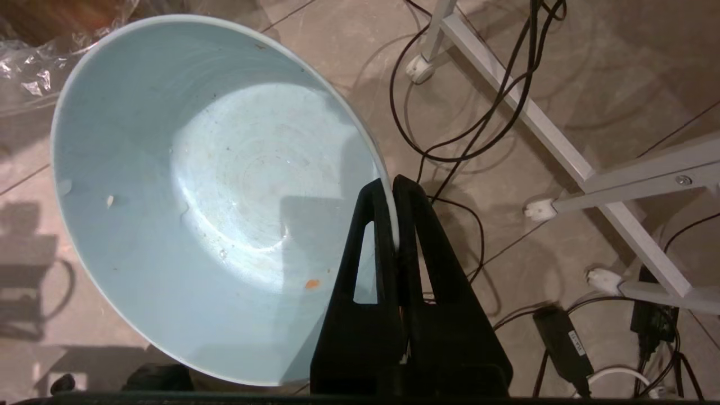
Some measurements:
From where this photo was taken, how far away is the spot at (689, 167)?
35.0 centimeters

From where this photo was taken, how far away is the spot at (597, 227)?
65.2 centimeters

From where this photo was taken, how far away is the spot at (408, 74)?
69.2 centimeters

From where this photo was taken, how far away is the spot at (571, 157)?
51.8 centimeters

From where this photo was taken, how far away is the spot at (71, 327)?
64.9 centimeters

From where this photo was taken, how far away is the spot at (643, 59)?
68.9 centimeters

